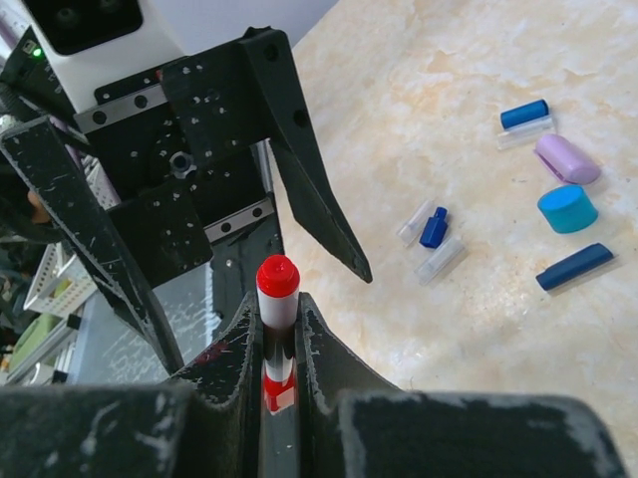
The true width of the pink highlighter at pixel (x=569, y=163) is 0.022 meters.
